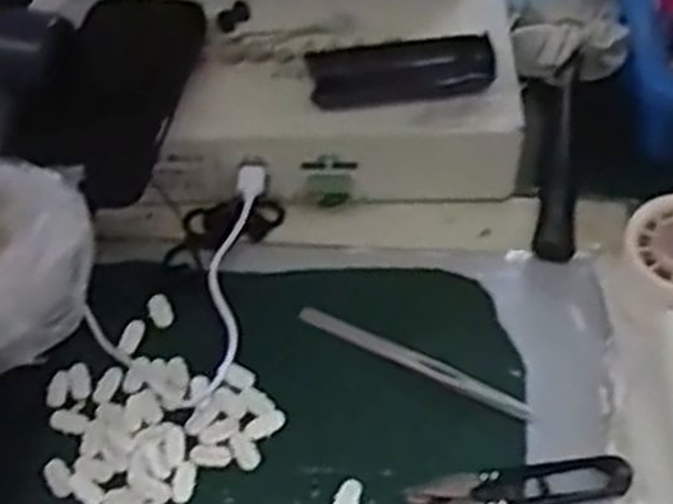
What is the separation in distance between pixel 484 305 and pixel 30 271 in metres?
0.23

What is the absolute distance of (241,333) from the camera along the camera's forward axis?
479 mm

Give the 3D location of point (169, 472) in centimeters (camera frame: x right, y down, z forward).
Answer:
(-8.1, 10.6, 45.2)

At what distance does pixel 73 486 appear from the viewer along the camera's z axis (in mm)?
450

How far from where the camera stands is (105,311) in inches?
20.28

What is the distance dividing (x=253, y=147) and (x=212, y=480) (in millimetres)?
180

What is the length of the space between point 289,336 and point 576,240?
6.60 inches

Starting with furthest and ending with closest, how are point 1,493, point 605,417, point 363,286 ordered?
point 363,286
point 605,417
point 1,493

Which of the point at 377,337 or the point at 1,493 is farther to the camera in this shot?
the point at 377,337

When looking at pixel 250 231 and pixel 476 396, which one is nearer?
pixel 476 396

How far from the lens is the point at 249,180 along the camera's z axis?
51.2cm

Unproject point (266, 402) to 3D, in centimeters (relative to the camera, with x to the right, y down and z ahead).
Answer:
(-3.6, 7.6, 47.4)

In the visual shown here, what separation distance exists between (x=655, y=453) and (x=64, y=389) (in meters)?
0.29

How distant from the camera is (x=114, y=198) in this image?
18.91 inches

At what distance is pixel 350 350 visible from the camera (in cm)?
49.1

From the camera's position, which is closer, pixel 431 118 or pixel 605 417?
pixel 605 417

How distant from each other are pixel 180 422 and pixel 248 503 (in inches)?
2.16

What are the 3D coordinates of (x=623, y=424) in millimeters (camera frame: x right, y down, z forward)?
(138, 83, 460)

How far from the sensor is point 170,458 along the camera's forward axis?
1.495ft

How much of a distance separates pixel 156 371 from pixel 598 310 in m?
0.23

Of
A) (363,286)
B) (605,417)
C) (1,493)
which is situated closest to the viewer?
(1,493)

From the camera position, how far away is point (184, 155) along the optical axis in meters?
0.52

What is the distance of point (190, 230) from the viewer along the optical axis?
1.708 ft
